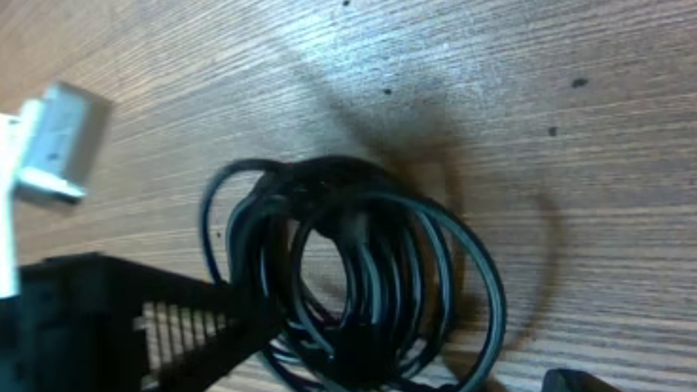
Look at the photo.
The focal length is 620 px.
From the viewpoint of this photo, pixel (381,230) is 25.1 cm away.
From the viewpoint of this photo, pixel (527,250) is 23.1 cm away.
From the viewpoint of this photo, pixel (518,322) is 23.6 cm away.
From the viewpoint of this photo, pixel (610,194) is 21.1 cm away.
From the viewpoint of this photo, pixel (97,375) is 18.9 cm away.
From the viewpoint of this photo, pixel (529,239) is 23.0 cm away.
